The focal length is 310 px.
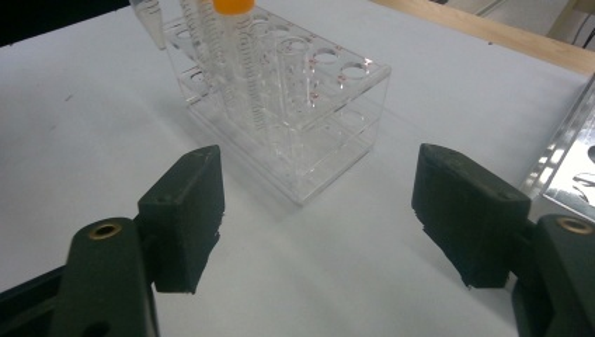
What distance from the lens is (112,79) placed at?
12.22 inches

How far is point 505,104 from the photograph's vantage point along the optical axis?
0.27m

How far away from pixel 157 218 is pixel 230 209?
0.14 m

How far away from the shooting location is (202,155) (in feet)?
0.31

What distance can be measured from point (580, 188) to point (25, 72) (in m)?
0.46

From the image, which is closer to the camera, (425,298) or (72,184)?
(425,298)

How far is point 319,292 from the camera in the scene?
0.571ft

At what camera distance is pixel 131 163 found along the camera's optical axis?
23.9cm

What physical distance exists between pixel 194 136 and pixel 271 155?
8.3 centimetres

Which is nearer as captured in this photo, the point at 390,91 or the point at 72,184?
the point at 72,184

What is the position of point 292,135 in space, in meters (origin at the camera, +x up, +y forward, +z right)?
(0.018, 0.165, -0.002)

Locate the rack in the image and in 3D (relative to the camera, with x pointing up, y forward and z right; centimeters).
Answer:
[295, 141], at (1.5, 16.6, -0.1)

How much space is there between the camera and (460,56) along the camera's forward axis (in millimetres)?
322

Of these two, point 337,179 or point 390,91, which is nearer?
point 337,179

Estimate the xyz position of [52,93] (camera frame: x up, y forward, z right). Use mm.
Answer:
(74, 297, -240)

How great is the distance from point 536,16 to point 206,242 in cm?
247.9

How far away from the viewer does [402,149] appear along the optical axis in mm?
241

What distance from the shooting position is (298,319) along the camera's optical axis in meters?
0.17
